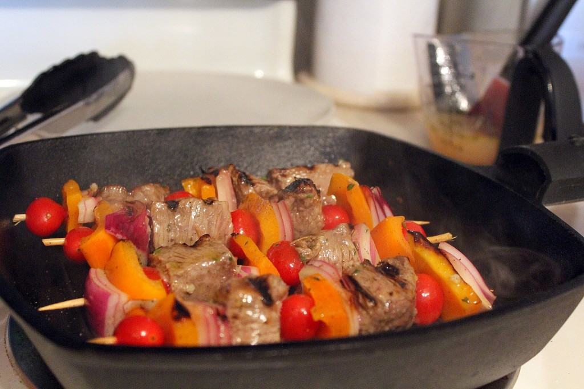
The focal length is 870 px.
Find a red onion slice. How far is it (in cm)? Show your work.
Pixel: (468, 273)
Opposite edges: (442, 242), (492, 307)
Size in pixels = √((492 − 442)² + (307 − 242)²) = 82 px
Real size ≈ 4.2 cm
Depth = focal length × real size / size in pixels = 870 × 4.2 / 82 = 44.6 cm
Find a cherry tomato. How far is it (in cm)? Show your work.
Pixel: (428, 299)
Opposite edges: (428, 274), (428, 323)
Size in pixels = 323 − 274 = 49 px
Real size ≈ 2.5 cm
Depth = focal length × real size / size in pixels = 870 × 2.5 / 49 = 44.4 cm
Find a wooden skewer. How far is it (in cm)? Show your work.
Pixel: (65, 305)
Opposite edges: (39, 310), (86, 301)
Size in pixels = √((86 − 39)² + (310 − 301)²) = 48 px
Real size ≈ 2.3 cm
Depth = focal length × real size / size in pixels = 870 × 2.3 / 48 = 41.7 cm
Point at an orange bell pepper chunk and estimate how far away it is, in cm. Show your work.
Pixel: (446, 280)
Opposite edges: (410, 234), (470, 313)
Size in pixels = √((470 − 410)² + (313 − 234)²) = 99 px
Real size ≈ 5.1 cm
Depth = focal length × real size / size in pixels = 870 × 5.1 / 99 = 44.8 cm
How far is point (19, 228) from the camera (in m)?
0.482
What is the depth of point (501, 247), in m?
0.489
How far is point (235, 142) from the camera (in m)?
0.560
